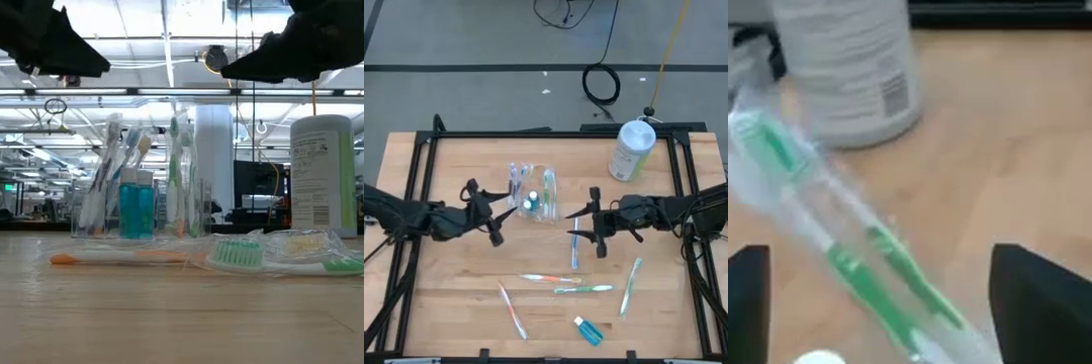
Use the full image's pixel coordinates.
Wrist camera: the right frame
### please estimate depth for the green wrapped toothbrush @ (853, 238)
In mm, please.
I'd say 256 mm.

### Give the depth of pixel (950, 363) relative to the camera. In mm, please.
Close to 266 mm.

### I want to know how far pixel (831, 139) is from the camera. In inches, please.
Maybe 20.5 in.

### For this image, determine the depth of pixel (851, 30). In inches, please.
Approximately 18.2 in.

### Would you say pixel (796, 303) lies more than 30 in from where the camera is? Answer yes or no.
no

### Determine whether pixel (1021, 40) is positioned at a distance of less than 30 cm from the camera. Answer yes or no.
no

